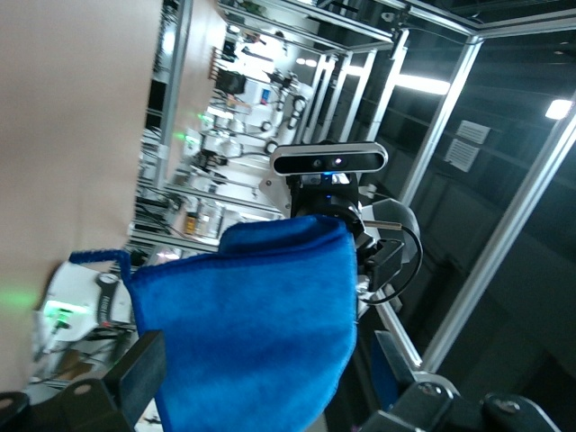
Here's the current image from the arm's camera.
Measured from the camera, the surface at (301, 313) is 21.5 cm away.
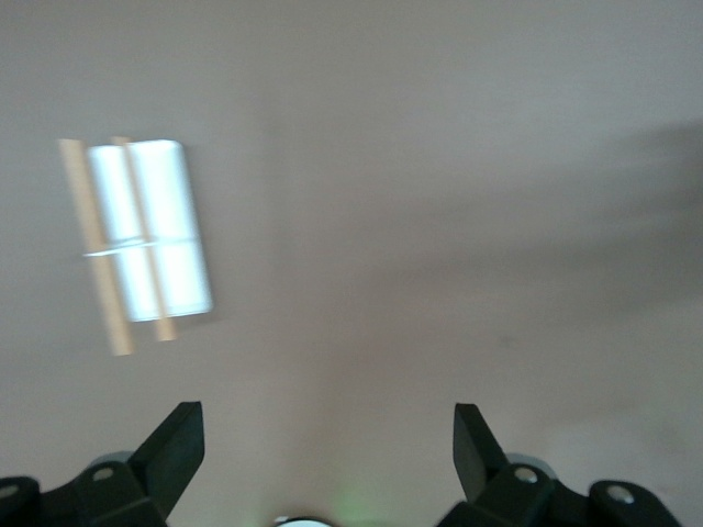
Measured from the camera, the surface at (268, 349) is 64.3 cm away.
